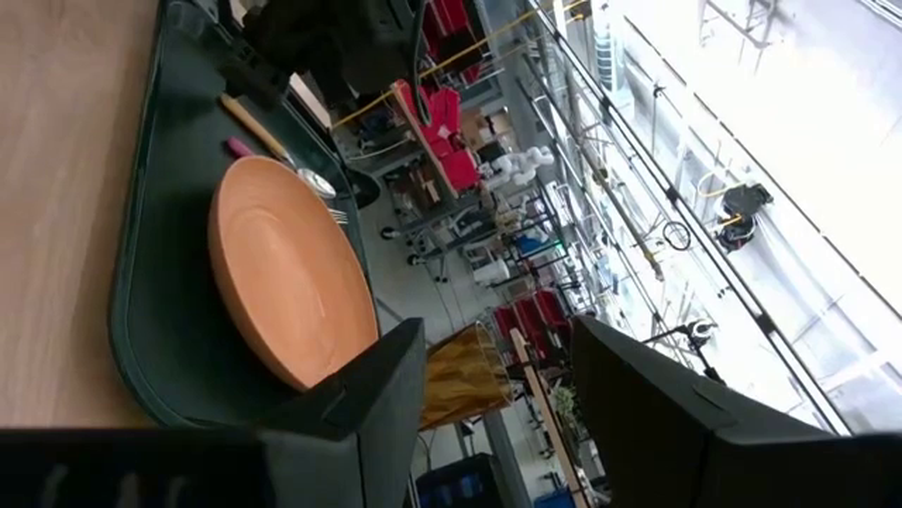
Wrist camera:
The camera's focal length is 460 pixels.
| lateral and vertical gripper move to the pink fork handle | left by 9.1 in; up by 0.1 in |
| lateral correction for the plate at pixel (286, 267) | left |
| the plate z-depth | 18.0 in |
| the pink fork handle offset from the jaw tips along pointing direction | 14.4 in |
